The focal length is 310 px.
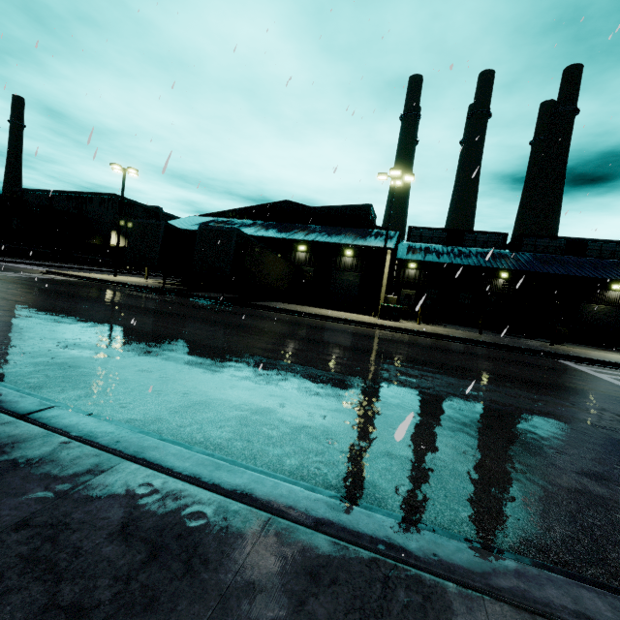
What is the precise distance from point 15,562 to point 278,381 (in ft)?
14.1

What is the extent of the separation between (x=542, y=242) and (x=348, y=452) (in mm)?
40777

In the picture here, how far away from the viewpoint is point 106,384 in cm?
450

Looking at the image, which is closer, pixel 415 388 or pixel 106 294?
pixel 415 388

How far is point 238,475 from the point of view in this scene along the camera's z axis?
2379mm

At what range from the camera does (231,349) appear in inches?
303

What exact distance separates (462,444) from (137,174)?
33.9 meters

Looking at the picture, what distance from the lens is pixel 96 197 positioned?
68875 millimetres

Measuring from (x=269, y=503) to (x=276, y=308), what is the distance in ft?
55.8

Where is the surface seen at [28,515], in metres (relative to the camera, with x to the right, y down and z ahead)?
(-1.62, 1.19, 1.79)

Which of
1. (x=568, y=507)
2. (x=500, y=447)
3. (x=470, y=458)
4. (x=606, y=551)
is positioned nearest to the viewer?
(x=606, y=551)

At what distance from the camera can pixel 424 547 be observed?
6.30 feet

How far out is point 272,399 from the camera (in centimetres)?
478

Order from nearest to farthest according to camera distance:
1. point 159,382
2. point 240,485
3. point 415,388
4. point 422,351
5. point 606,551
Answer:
point 240,485 < point 606,551 < point 159,382 < point 415,388 < point 422,351

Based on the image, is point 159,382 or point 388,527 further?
point 159,382

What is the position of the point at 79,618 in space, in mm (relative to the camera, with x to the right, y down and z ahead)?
(-978, 1311, 1317)

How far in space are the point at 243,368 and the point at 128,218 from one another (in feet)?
261

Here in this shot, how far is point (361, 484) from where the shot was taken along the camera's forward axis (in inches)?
116

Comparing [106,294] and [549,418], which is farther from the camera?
[106,294]

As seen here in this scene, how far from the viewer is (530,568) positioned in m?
1.88

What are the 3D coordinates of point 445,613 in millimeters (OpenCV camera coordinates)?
(676, 1520, 1552)

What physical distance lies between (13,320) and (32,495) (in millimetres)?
8012

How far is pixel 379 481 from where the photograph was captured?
303 cm
